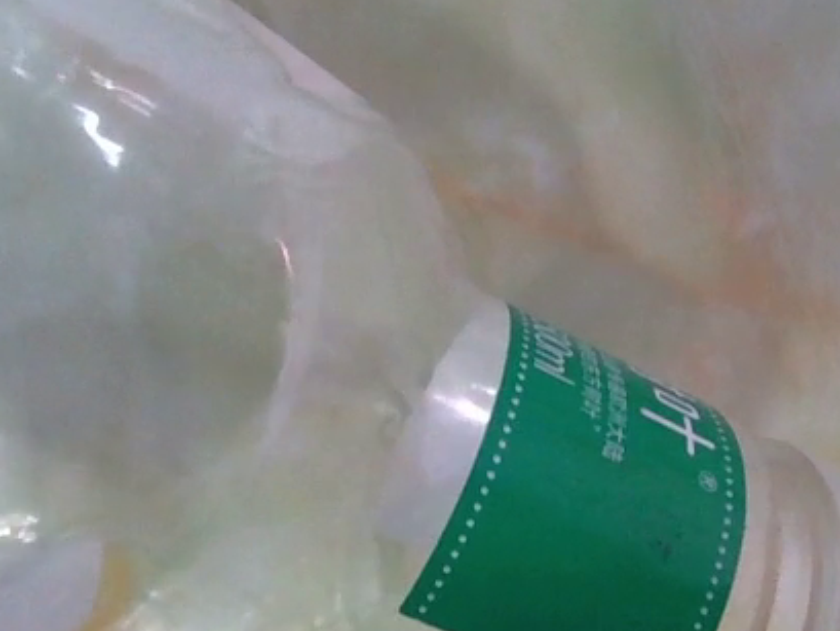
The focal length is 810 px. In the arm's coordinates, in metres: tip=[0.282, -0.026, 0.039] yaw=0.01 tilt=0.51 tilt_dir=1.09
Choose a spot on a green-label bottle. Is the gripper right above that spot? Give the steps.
Green-label bottle: at (574, 508)
Where the gripper would land: (528, 543)
Offset right in the picture ≈ -0.001 m
Offset up in the picture ≈ 0.011 m
Picture right, in the arm's axes = (cos(yaw), sin(yaw)) = (cos(0.01), sin(0.01)) = (1.000, 0.010)
Picture up, in the arm's axes = (-sin(yaw), cos(yaw)) = (-0.010, 1.000)
Move = offset right × picture right + offset up × picture up = -0.001 × (1.000, 0.010) + 0.011 × (-0.010, 1.000) = (-0.001, 0.011) m
Goal = tip + move = (0.282, -0.026) + (-0.001, 0.011) = (0.281, -0.015) m
Distance to move = √((-0.001)² + 0.011²) = 0.011 m
Lined up (within 0.02 m)? 0.011 < 0.02, so yes
